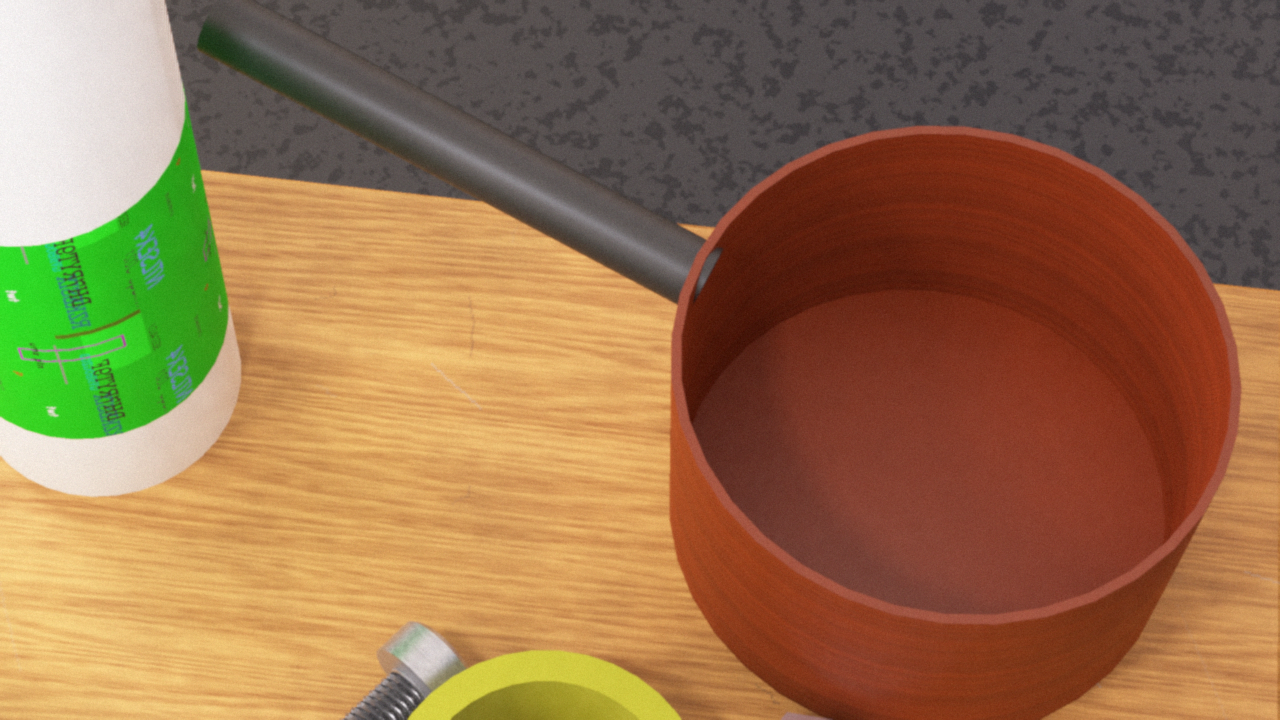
What's the depth of the pot seen at column 882, row 390 in this frame, in cm?
Answer: 91.9 centimeters.
How far is the pot seen at column 882, row 390 away from the spot at pixel column 694, row 218, in cm?
Answer: 89.5 centimeters.
Depth to the spot at pixel column 235, row 49, please. Give it in cm.
Answer: 84.2 centimeters.
Estimate how far from the lens the spot at pixel column 655, row 411 is. Give it in cm.
Answer: 91.8 centimeters.
Which is farther away in this picture, the spot at pixel column 694, row 218 or the spot at pixel column 979, row 628?
Answer: The spot at pixel column 694, row 218.
How far back from the lens is the spot at pixel column 1043, row 266, in cm?
Answer: 90.6 centimeters.
How far does the camera sit from the spot at pixel column 533, row 224, in cm?
Answer: 84.4 centimeters.
Is the camera more than 200 centimeters away from the spot at pixel column 720, row 513? Reply YES or NO.
Answer: NO.
